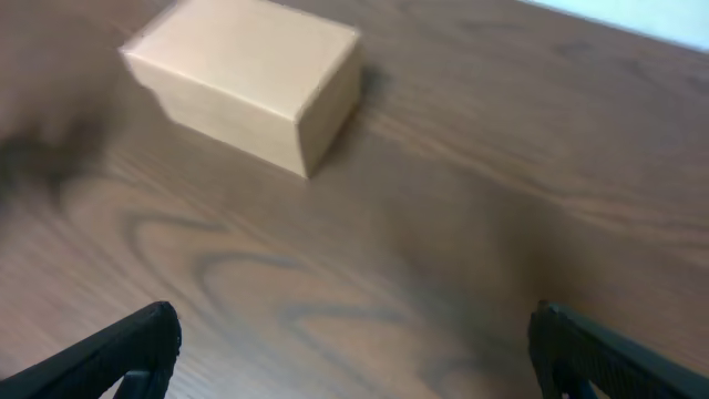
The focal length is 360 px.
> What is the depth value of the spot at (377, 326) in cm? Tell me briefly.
The spot at (377, 326) sits 32.3 centimetres from the camera.
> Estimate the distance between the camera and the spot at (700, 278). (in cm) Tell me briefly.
The spot at (700, 278) sits 34.6 centimetres from the camera.
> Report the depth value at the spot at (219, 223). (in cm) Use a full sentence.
Measured from the camera, the spot at (219, 223) is 37.0 centimetres away.
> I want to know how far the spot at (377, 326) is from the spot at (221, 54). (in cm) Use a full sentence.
distance from the spot at (377, 326) to the spot at (221, 54) is roughly 29.3 centimetres
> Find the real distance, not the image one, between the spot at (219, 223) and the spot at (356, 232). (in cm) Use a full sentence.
The spot at (356, 232) lies at a distance from the spot at (219, 223) of about 14.1 centimetres.
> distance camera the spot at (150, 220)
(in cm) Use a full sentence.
The spot at (150, 220) appears at a camera distance of 37.0 centimetres.
